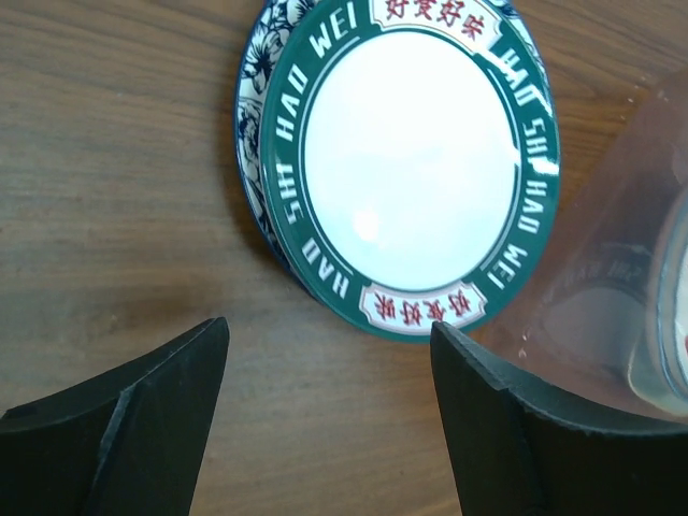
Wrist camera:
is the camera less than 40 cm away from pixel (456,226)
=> yep
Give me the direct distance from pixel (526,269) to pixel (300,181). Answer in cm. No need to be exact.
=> 16 cm
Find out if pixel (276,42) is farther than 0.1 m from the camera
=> yep
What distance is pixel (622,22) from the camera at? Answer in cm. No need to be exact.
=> 34 cm
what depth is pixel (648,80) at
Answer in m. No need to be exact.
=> 0.36 m
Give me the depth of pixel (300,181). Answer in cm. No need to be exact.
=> 21 cm
